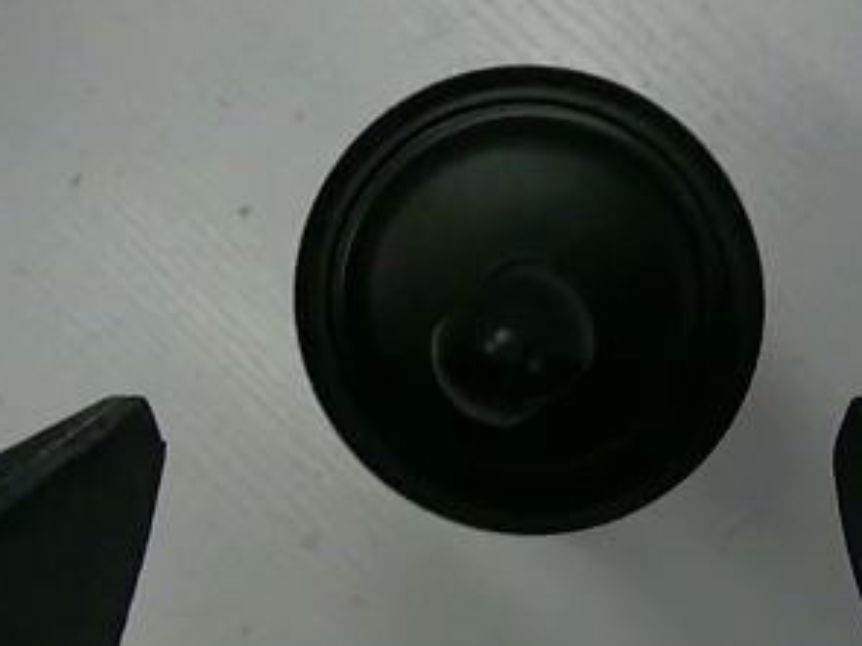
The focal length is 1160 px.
- the black-capped condiment bottle measured width (inches): 2
- the black-capped condiment bottle camera range (inches): 4
